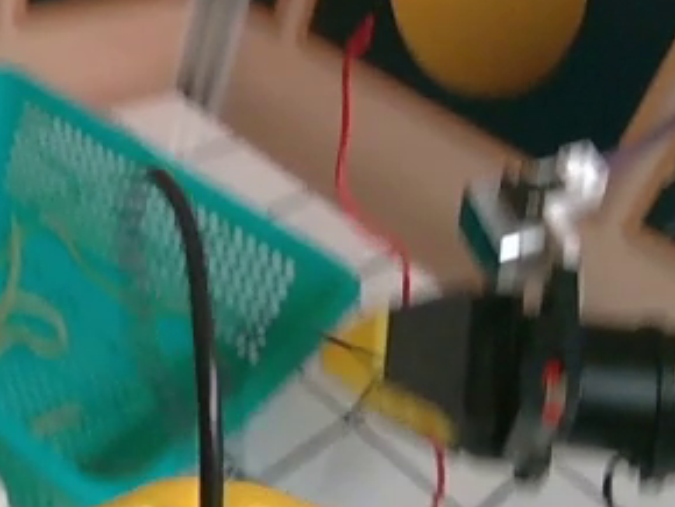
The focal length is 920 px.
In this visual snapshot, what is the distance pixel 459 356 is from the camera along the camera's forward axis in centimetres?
38.5

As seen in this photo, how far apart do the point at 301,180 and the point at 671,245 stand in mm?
351

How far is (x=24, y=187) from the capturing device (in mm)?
699

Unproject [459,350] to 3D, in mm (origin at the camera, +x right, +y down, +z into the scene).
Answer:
(48, 38, 386)

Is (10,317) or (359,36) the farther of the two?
(359,36)

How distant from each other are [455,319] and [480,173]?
17.95 inches

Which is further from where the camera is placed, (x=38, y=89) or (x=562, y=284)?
(x=38, y=89)

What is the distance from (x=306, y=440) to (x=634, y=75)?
14.69 inches

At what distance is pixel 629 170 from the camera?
75.6cm

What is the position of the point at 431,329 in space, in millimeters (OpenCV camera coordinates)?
(37, 30, 391)

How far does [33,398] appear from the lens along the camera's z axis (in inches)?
22.34

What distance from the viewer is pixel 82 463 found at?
1.782 ft

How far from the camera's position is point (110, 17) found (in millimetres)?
836

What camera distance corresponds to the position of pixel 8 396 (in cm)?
56.2

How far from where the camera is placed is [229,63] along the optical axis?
0.958m

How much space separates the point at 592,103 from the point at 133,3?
1.375ft
